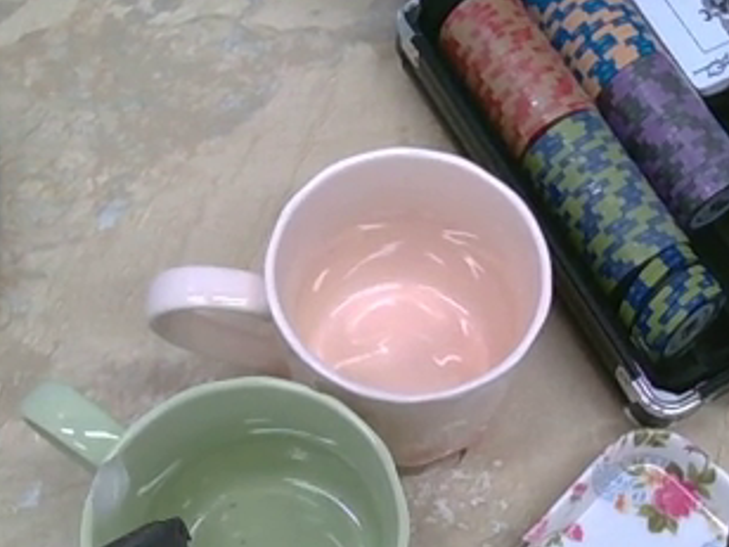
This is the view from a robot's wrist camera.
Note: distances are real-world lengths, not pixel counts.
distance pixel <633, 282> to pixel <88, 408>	193 mm
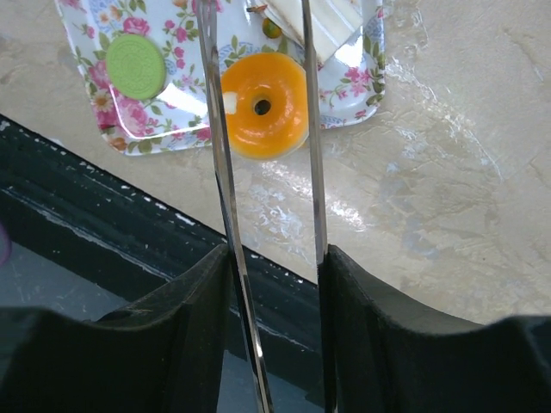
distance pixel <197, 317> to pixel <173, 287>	17 mm
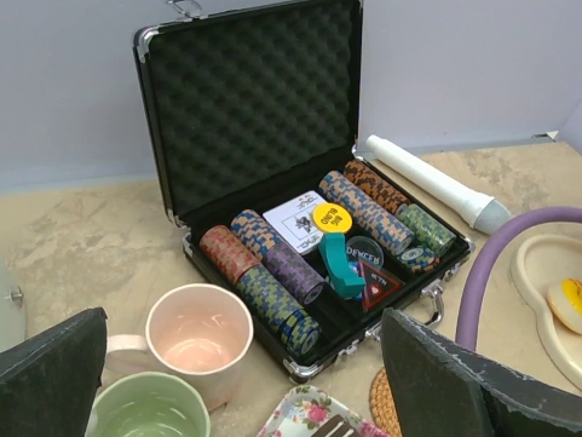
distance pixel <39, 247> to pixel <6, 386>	484 mm
